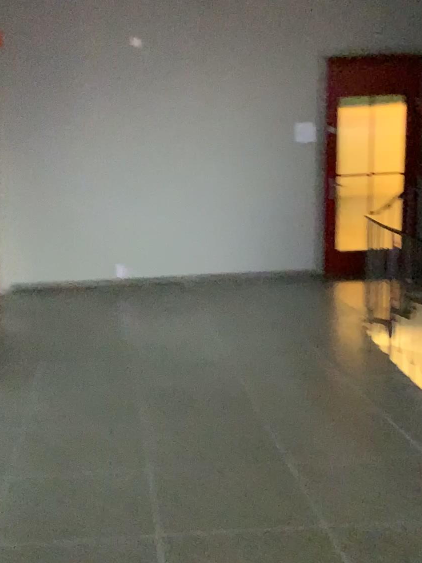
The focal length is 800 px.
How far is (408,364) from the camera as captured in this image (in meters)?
5.02

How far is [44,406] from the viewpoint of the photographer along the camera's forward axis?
479cm

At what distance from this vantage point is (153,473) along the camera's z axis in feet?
12.5

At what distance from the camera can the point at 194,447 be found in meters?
4.13

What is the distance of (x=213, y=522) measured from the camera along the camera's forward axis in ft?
10.8

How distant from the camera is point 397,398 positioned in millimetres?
4844

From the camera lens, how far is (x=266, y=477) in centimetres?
376

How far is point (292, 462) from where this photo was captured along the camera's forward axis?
3936 millimetres

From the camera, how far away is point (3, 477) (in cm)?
376
